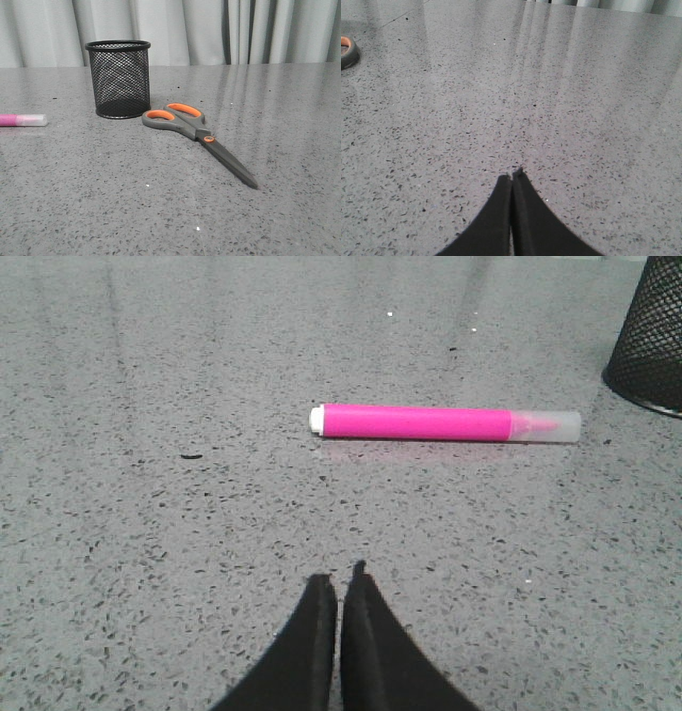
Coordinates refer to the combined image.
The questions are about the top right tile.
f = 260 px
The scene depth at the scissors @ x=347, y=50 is 29.0cm.
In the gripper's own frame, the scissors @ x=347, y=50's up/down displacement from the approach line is 4.3cm up.
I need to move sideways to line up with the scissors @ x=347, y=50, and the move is 18.0cm to the left.
